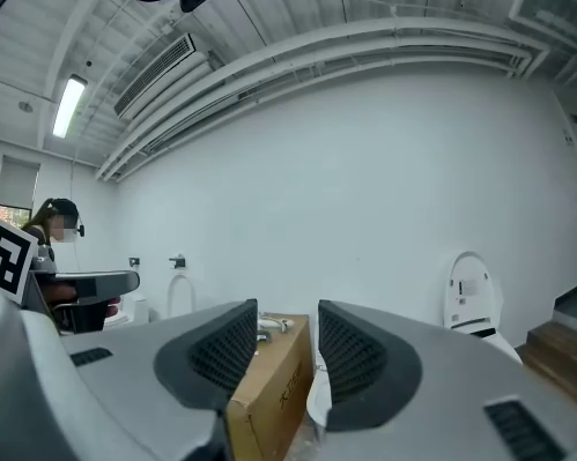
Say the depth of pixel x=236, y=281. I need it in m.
Close to 1.529m.

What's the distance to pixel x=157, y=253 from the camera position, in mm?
Pixel x=157, y=253 sits about 2025mm away.

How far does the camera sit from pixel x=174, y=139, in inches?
Estimated at 77.6in.

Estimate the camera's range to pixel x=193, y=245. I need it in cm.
Its depth is about 176.2cm.

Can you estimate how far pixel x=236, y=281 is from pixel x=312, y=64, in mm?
approx 2084mm

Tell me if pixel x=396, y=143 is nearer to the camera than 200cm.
Yes

